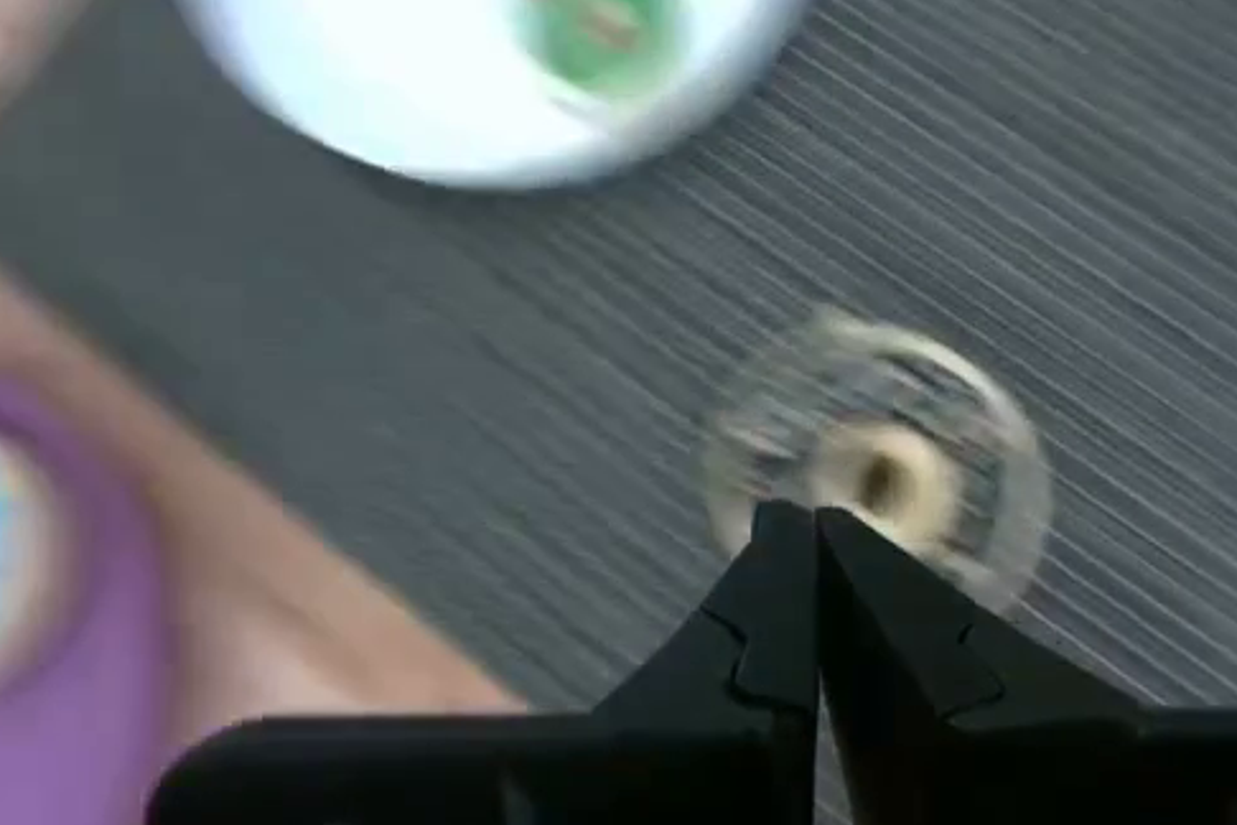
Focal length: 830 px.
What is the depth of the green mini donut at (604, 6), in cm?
25.5
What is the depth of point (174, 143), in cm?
27.3
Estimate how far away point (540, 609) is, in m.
0.243
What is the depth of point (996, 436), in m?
0.214
